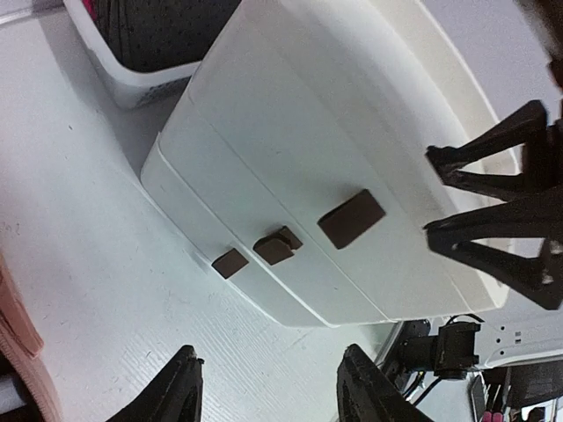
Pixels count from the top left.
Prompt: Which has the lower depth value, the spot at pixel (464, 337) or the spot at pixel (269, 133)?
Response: spot at pixel (269, 133)

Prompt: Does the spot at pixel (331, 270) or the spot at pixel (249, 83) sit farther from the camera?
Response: spot at pixel (331, 270)

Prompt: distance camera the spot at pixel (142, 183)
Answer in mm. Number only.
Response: 296

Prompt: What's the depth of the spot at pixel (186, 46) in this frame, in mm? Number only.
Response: 286

